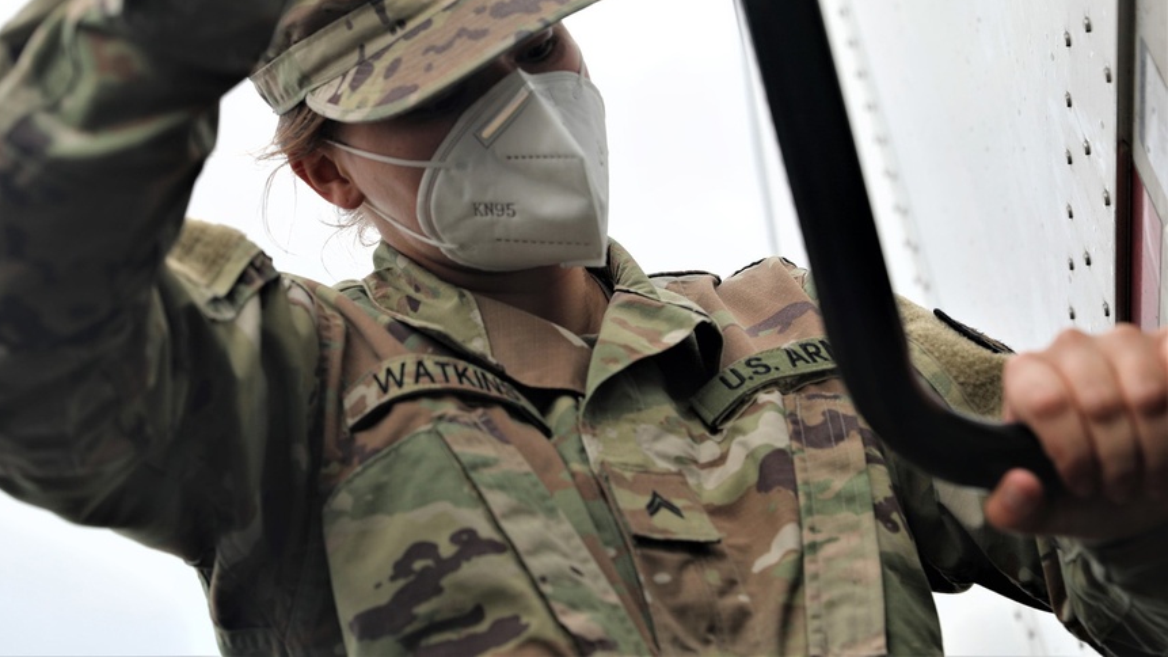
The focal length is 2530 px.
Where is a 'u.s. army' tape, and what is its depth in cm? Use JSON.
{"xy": [761, 376], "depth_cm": 159.4}
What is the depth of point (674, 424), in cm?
157.5
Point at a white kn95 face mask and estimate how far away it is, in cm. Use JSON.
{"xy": [517, 178], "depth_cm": 159.7}
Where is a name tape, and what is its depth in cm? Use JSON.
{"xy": [426, 384], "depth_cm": 152.1}
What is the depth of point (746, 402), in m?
1.59
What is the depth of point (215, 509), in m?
1.44
